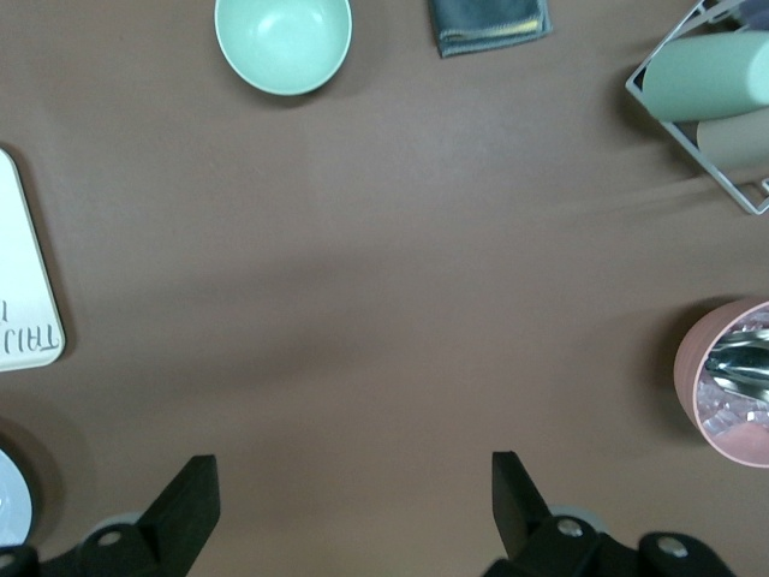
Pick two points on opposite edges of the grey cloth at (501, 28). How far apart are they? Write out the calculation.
Real size ≈ 12.9 cm
Edges: (434, 28), (550, 28)
Size in pixels = 550 − 434 = 116 px
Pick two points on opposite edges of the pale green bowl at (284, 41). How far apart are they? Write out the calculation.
Real size ≈ 12.9 cm
Edges: (220, 48), (349, 48)
Size in pixels = 349 − 220 = 129 px
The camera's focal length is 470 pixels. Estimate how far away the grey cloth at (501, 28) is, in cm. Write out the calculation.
Distance = focal length × real size / size in pixels = 470 × 12.9 / 116 = 52.3 cm
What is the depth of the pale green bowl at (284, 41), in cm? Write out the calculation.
Distance = focal length × real size / size in pixels = 470 × 12.9 / 129 = 47.0 cm
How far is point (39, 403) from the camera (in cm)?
58.5
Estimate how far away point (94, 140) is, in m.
0.525
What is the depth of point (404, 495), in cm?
61.9
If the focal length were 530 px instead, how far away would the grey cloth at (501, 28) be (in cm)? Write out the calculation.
Distance = focal length × real size / size in pixels = 530 × 12.9 / 116 = 58.9 cm
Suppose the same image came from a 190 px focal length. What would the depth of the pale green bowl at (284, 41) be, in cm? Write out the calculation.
Distance = focal length × real size / size in pixels = 190 × 12.9 / 129 = 19.0 cm
